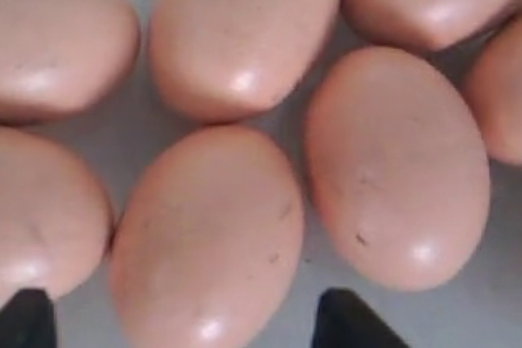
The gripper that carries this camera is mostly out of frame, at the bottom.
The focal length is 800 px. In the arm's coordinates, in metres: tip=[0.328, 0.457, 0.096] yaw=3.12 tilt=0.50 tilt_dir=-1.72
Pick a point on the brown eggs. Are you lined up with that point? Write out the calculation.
Brown eggs: at (207, 247)
Going straight down, the gripper lands at: (169, 319)
Gap right in the picture ≈ 0.007 m
Gap up in the picture ≈ 0.015 m
Picture right, in the arm's axes = (cos(yaw), sin(yaw)) = (cos(3.12), sin(3.12)) = (-1.000, 0.022)
Picture up, in the arm's axes = (-sin(yaw), cos(yaw)) = (-0.022, -1.000)
Move = gap right × picture right + gap up × picture up = 0.007 × (-1.000, 0.022) + 0.015 × (-0.022, -1.000) = (-0.007, -0.015) m
New position = tip + move = (0.328, 0.457) + (-0.007, -0.015) = (0.321, 0.442) m
Distance to move = √((-0.007)² + (-0.015)²) = 0.017 m
Lined up (within 0.02 m)? 0.017 < 0.02, so yes
